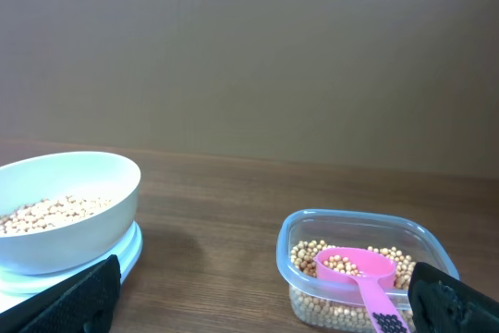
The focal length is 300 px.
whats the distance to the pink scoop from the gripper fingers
24.6 centimeters.
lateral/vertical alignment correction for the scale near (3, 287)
24.0 centimeters left; 14.1 centimeters down.
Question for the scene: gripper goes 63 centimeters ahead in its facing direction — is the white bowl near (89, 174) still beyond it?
No.
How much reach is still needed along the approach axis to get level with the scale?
12.6 centimeters.
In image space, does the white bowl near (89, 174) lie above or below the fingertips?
Above.
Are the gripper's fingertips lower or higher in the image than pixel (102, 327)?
Higher.
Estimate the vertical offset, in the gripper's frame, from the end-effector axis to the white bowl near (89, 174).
9.4 centimeters down.
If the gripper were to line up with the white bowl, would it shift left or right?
Left.
